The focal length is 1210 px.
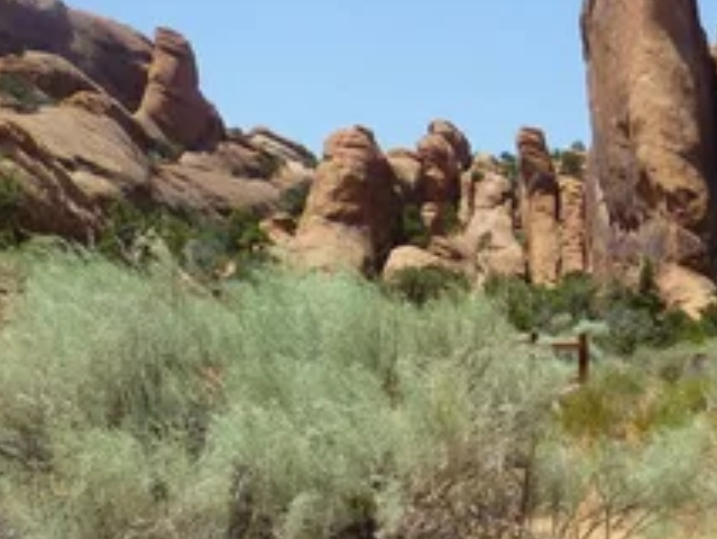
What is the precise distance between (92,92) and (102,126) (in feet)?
27.3

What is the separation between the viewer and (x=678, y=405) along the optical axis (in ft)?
30.9

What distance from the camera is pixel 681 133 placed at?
38173 mm

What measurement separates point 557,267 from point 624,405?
38.2m

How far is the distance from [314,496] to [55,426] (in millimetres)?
991

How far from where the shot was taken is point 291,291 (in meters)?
4.57

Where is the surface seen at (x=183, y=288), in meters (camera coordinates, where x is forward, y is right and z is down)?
(4.78, -0.62, 0.06)

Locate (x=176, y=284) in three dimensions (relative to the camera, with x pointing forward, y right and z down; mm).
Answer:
(4784, -648, 46)

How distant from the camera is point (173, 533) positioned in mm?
3711

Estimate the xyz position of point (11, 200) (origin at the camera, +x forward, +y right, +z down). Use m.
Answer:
(33.51, -8.58, -1.86)

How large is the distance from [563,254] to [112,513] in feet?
147

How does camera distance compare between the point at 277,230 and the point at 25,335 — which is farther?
the point at 277,230

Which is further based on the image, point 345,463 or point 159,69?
point 159,69

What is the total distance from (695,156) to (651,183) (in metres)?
1.89

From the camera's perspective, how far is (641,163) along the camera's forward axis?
1507 inches

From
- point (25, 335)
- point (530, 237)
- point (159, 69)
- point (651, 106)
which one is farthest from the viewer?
point (159, 69)

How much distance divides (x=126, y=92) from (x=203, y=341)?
7415 centimetres

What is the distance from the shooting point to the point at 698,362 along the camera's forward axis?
16.6m

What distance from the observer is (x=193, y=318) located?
4.52 m

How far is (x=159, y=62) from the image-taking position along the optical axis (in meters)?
78.5

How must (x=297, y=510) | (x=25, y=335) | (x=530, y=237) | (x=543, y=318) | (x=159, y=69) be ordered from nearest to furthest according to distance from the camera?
(x=297, y=510), (x=25, y=335), (x=543, y=318), (x=530, y=237), (x=159, y=69)

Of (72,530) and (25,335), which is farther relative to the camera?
(25,335)

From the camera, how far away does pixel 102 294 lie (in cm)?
445
